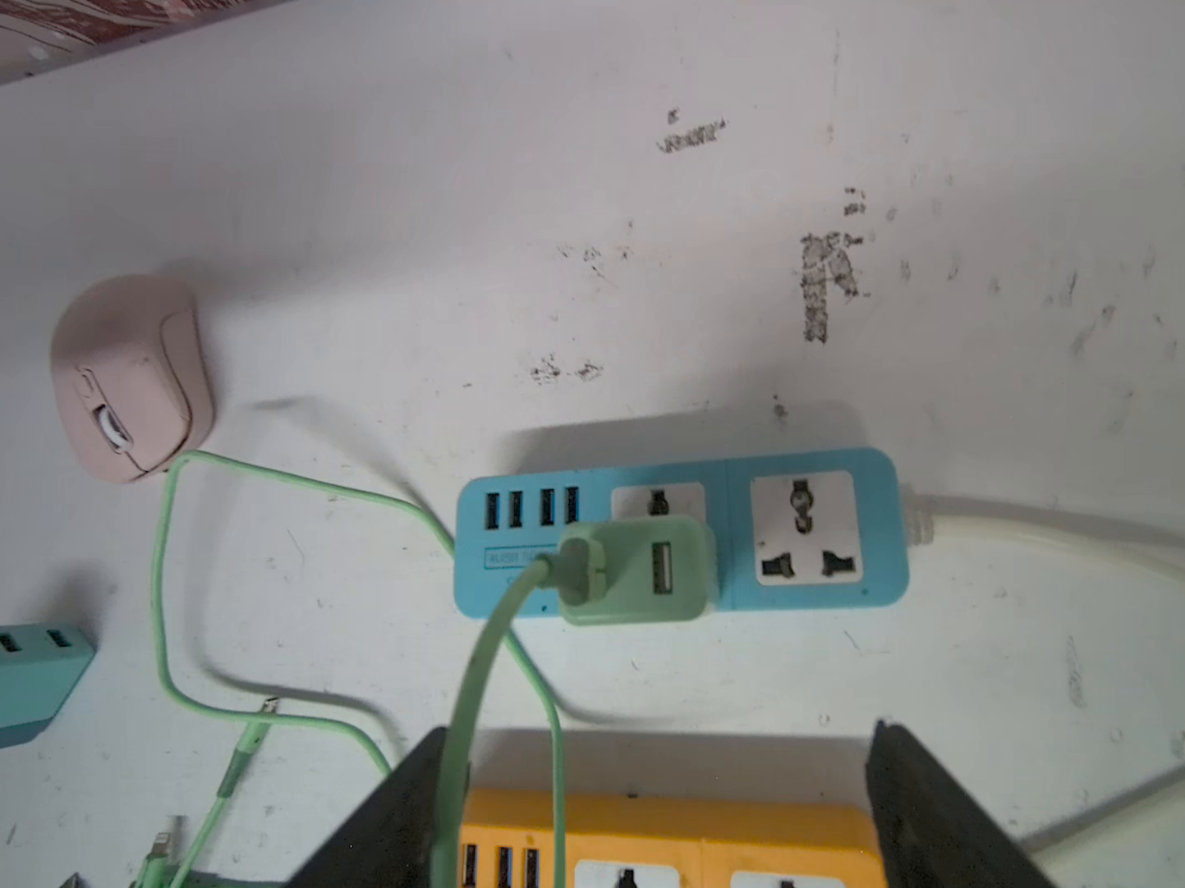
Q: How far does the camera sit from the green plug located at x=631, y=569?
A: 14.4 centimeters
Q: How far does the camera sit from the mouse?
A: 25.6 centimeters
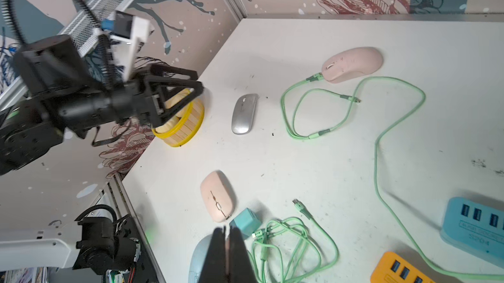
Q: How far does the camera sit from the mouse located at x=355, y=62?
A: 43.6 centimeters
